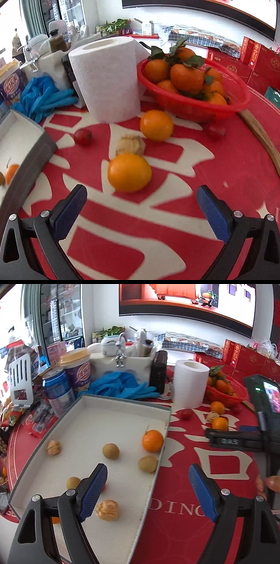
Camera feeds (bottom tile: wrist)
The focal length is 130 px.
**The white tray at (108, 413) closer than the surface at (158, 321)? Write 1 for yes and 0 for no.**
1

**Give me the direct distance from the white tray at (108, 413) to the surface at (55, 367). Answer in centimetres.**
Somewhere around 21.1 centimetres.

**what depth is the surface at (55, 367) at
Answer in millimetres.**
The depth is 286 millimetres.

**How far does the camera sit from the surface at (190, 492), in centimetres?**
Somewhere near 16.5 centimetres.

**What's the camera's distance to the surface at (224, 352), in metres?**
Somewhere near 1.190 metres.

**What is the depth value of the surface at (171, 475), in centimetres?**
Approximately 18.7 centimetres.

